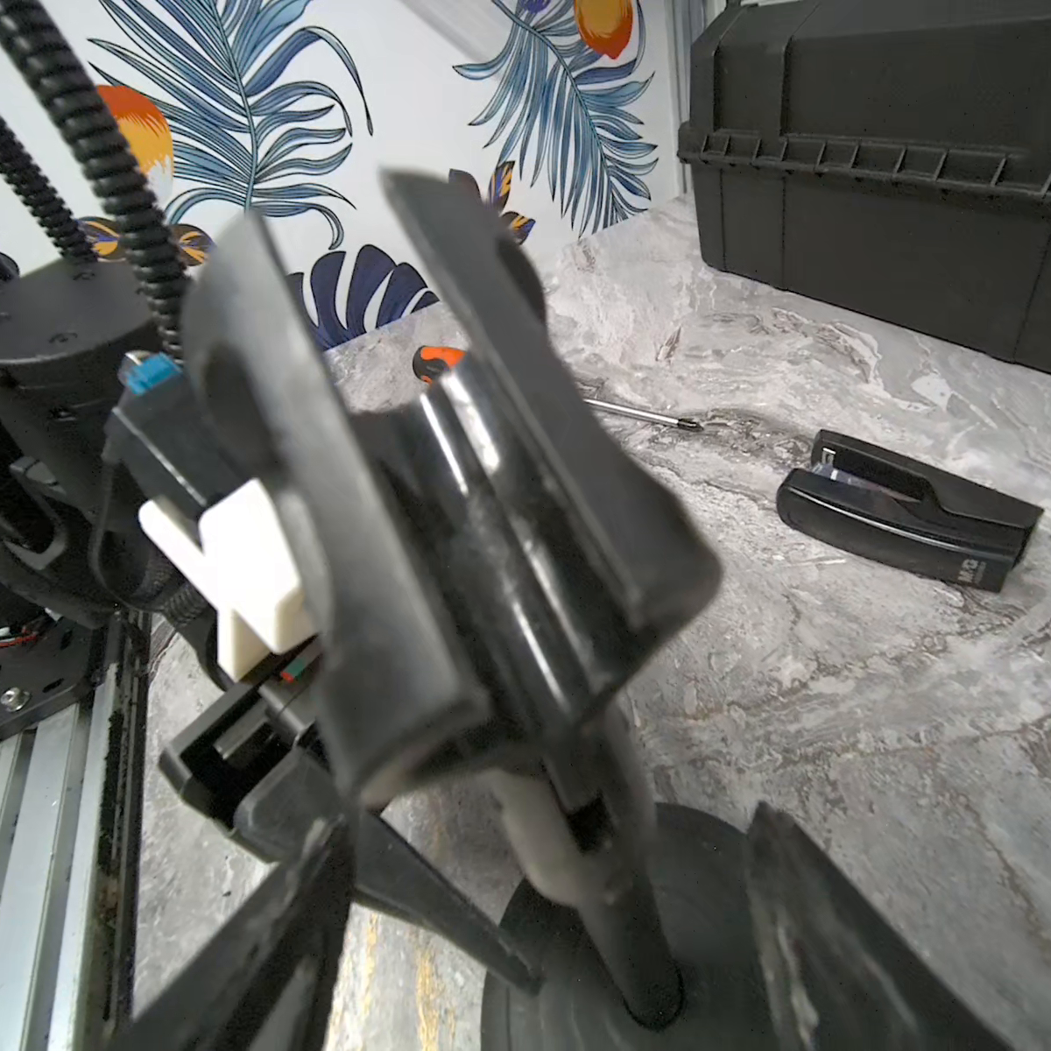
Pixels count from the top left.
Moving the black stapler which way, left or right, would make it more off-centre in the picture?
=> right
If the left half of the photo were blacked out, could you still see the black stapler?
=> yes
